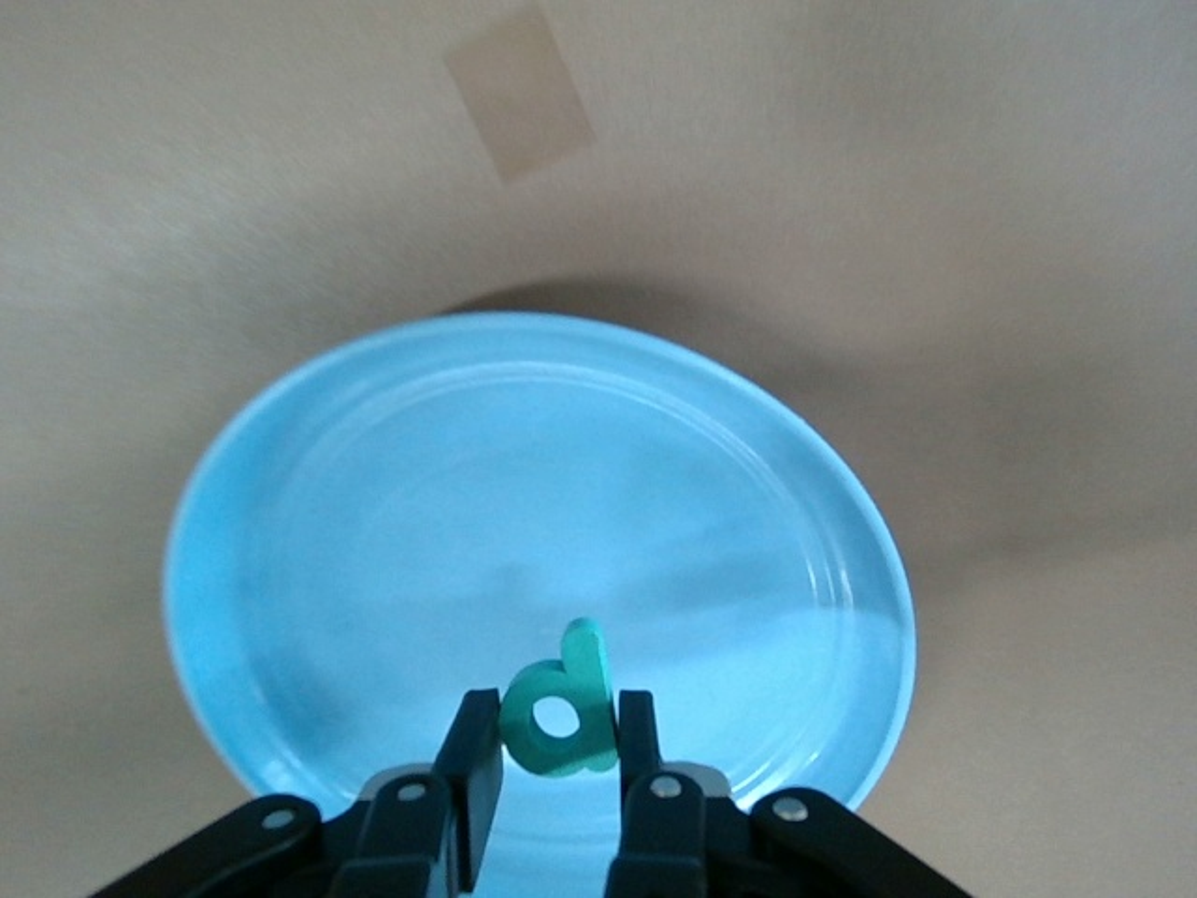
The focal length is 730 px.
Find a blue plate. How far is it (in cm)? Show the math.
Position in the image: (462, 485)
Edge pixels: (168, 568), (897, 555)
Size in the image = √((897 - 168)² + (568 - 555)²) = 729 px
True size ≈ 18.0 cm
Depth = focal length × true size / size in the image = 730 × 18.0 / 729 = 18.0 cm
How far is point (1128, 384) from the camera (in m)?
0.173
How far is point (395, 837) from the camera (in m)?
0.104
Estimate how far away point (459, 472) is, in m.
0.188
